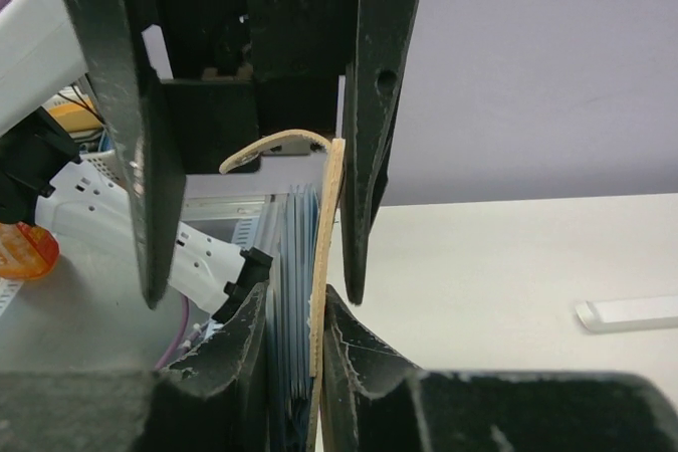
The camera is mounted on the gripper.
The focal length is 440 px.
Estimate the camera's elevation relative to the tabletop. 47.7 cm
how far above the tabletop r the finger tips 36.0 cm
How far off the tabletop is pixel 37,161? 28.8 cm
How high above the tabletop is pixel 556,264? 0.0 cm
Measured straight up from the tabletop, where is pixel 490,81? 17.8 cm
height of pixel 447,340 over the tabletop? 0.0 cm
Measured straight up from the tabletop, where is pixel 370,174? 38.1 cm
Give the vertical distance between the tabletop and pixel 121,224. 22.6 cm
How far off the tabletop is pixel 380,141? 38.8 cm
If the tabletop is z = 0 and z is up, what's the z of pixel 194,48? 41.3 cm
